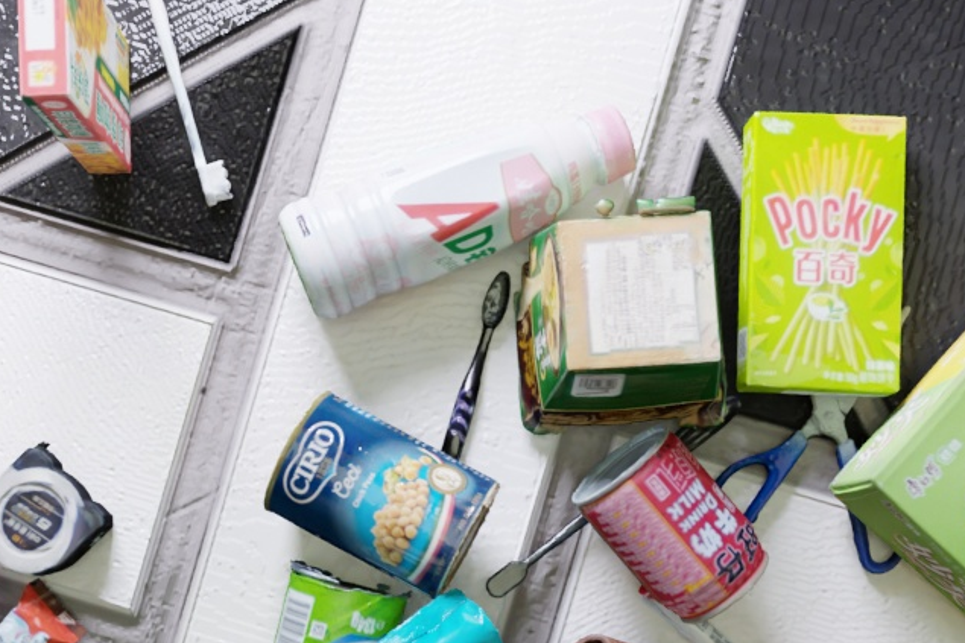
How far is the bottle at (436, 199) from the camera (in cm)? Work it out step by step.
Edge pixels: (294, 267), (636, 152)
Real span across the line of sight ≈ 20.1 cm
Apparent span = √((636 - 294)² + (267 - 152)²) = 361 px
Focal length ≈ 1390 px
Depth = focal length · real span / apparent span = 1390 · 20.1 / 361 = 77.4 cm
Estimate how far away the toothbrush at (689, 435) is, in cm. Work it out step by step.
Edge pixels: (489, 592), (739, 401)
Real span across the line of sight ≈ 18.0 cm
Apparent span = √((739 - 489)² + (592 - 401)²) = 315 px
Depth = focal length · real span / apparent span = 1390 · 18.0 / 315 = 79.4 cm
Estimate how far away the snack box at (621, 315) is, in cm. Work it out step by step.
Edge pixels: (639, 201), (639, 422)
Real span across the line of sight ≈ 11.8 cm
Apparent span = 422 - 201 = 221 px
Depth = focal length · real span / apparent span = 1390 · 11.8 / 221 = 74.2 cm
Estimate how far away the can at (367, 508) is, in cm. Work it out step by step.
Edge pixels: (286, 442), (472, 542)
Real span across the line of sight ≈ 11.6 cm
Apparent span = √((472 - 286)² + (542 - 442)²) = 211 px
Depth = focal length · real span / apparent span = 1390 · 11.6 / 211 = 76.4 cm
